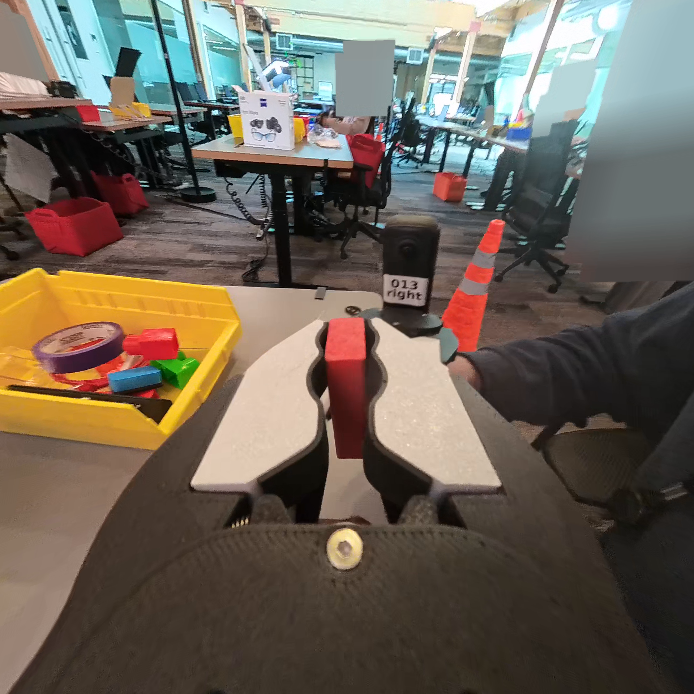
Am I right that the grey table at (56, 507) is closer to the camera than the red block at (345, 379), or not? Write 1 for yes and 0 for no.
0
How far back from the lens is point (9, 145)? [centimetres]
229.3 cm
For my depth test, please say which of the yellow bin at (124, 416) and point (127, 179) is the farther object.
point (127, 179)
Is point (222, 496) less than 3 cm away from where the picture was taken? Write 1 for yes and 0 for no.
0
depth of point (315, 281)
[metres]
2.074 m
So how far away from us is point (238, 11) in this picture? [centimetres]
494.9 cm
